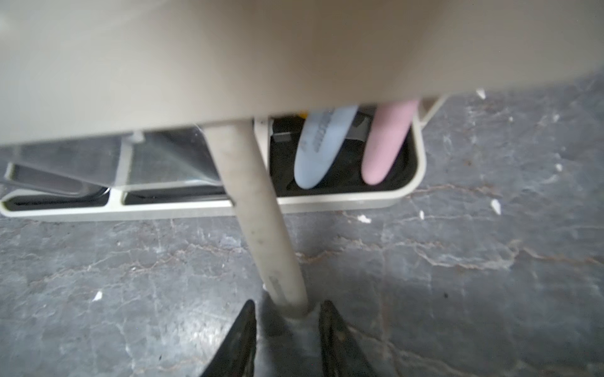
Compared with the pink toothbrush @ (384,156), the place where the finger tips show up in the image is lower.
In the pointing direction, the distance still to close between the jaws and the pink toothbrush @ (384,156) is 0.9 in.
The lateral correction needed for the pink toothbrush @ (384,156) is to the right.
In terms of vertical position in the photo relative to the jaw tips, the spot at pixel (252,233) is further up.
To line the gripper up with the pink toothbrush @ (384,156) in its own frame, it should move 1.5 in right and 2.3 in up.
